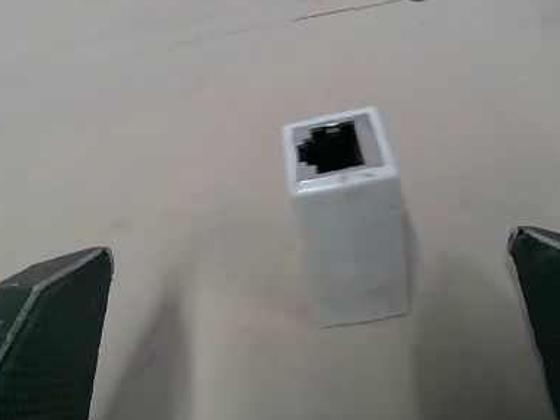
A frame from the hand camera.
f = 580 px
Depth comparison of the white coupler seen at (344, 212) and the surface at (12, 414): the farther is the white coupler seen at (344, 212).
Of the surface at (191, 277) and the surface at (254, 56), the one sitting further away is the surface at (254, 56).
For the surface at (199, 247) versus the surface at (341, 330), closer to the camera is the surface at (341, 330).
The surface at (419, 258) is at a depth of 12 centimeters.
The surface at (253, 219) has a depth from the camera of 14 centimeters.
